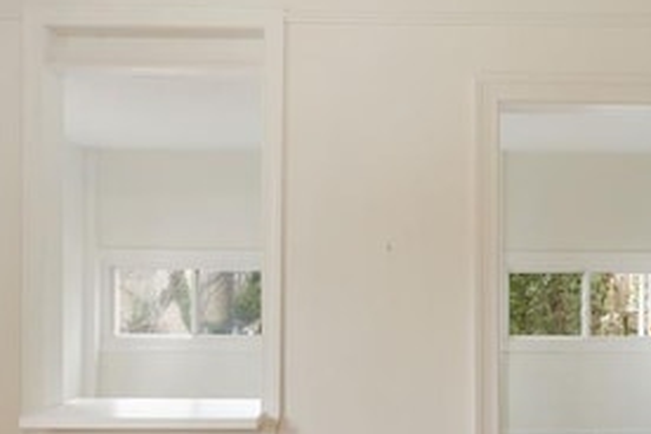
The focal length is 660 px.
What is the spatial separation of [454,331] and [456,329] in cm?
2

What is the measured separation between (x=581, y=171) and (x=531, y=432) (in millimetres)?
2415

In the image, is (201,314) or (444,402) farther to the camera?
(201,314)

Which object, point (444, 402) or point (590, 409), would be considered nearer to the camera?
point (444, 402)

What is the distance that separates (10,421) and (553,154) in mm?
4600

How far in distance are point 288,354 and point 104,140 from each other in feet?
13.3

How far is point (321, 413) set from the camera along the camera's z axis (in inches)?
119

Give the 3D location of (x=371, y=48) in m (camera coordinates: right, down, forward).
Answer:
(0.24, -0.78, 3.13)

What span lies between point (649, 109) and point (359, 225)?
150 centimetres

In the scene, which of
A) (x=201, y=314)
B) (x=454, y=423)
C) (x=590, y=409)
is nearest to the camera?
(x=454, y=423)

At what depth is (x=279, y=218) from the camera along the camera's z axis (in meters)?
3.10

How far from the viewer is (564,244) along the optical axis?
572 centimetres

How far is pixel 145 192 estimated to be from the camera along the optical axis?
6.82 meters

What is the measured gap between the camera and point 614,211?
5.68 meters

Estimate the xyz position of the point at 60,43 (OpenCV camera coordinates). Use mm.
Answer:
(-1200, -795, 3402)

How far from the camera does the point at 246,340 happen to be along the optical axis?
6729 millimetres

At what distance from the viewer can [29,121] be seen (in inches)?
130

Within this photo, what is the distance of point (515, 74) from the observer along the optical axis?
119 inches

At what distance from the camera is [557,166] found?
5785 millimetres

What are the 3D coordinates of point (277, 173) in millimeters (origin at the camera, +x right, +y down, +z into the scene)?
(-196, -190, 3110)

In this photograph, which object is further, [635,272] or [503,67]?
[635,272]

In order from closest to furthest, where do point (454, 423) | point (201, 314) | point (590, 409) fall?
point (454, 423), point (590, 409), point (201, 314)

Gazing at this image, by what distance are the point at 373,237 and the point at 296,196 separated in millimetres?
405
